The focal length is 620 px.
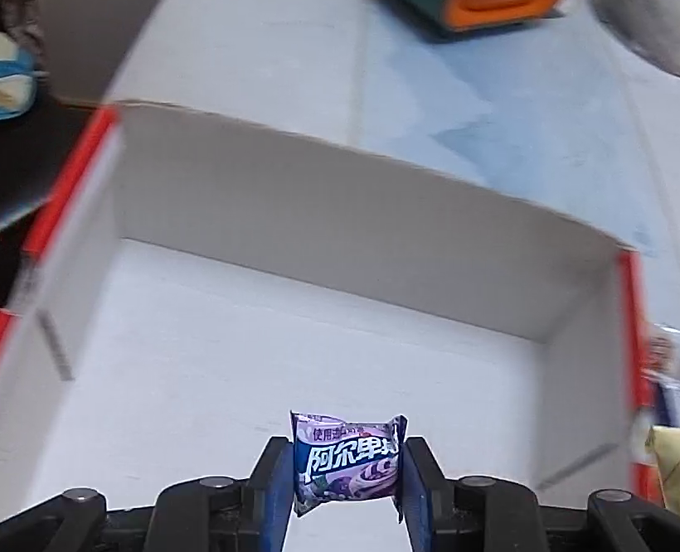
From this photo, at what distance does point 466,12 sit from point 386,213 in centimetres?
30.1

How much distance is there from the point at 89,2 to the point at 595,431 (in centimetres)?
117.7

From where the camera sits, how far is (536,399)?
0.359 m

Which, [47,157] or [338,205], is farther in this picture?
[47,157]

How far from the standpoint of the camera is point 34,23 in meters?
0.880

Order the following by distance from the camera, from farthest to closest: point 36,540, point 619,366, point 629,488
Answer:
point 619,366 > point 629,488 > point 36,540

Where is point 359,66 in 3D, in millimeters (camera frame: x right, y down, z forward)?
(16, -175, 498)

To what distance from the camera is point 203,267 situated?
1.181ft

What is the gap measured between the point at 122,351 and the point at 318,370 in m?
0.108

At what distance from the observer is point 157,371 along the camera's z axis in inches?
12.53

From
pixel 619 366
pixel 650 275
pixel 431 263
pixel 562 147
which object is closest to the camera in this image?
pixel 619 366

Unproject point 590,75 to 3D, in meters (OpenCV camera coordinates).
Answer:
(0.257, -0.209, 0.582)

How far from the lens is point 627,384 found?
26.4 cm

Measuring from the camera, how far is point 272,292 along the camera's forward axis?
0.361 metres

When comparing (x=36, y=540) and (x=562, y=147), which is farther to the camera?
(x=562, y=147)

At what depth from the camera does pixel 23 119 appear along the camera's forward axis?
776mm

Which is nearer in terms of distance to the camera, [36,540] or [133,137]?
[36,540]

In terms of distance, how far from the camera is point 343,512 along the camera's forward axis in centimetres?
29.8

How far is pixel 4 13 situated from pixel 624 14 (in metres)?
0.894

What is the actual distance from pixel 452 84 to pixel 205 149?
0.947 ft

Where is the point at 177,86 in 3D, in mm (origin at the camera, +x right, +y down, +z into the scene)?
(-122, -143, 442)

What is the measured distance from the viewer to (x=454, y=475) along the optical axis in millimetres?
322

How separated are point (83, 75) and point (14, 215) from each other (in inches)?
25.85
